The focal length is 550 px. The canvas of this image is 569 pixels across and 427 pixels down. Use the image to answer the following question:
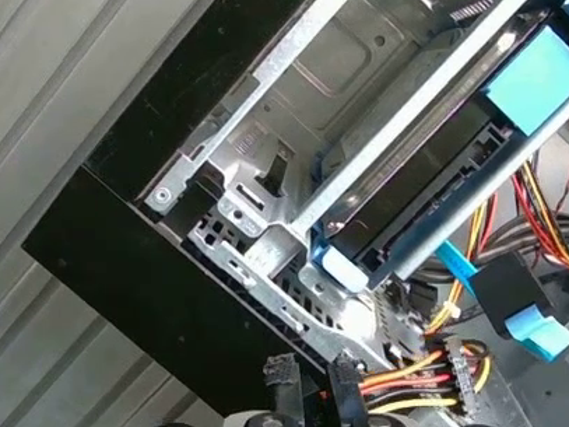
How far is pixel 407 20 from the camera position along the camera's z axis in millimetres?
313

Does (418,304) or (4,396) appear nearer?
(418,304)

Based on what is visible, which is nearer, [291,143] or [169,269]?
[169,269]

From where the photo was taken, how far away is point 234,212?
0.603 ft

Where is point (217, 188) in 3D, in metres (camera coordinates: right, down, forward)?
(-0.021, -0.008, 0.171)

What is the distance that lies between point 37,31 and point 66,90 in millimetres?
40

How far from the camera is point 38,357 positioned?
0.39 metres

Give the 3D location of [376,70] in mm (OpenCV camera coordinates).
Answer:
(54, -84, 323)

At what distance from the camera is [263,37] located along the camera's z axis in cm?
15.3

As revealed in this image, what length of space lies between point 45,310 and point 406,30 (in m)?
0.30

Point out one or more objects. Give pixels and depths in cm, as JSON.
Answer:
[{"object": "disk", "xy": [428, 195], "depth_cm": 18.5}]

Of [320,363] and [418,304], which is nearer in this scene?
[320,363]

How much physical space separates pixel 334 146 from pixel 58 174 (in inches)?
7.21

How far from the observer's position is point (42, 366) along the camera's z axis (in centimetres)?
39.4

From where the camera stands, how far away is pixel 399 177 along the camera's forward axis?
7.24 inches

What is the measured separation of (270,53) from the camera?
0.16 metres

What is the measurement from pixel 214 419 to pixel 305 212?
0.857 ft

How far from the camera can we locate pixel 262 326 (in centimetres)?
17.7
